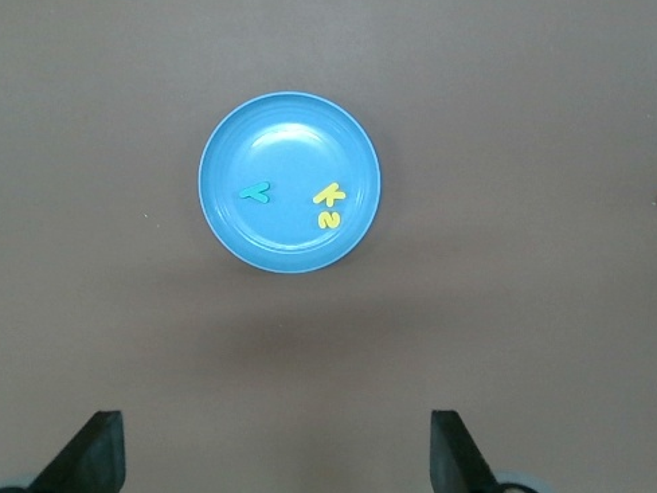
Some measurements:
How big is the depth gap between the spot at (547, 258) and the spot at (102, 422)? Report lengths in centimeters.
48.0

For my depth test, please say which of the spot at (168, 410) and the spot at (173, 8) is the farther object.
spot at (168, 410)

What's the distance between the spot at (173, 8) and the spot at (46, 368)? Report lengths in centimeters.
44.8

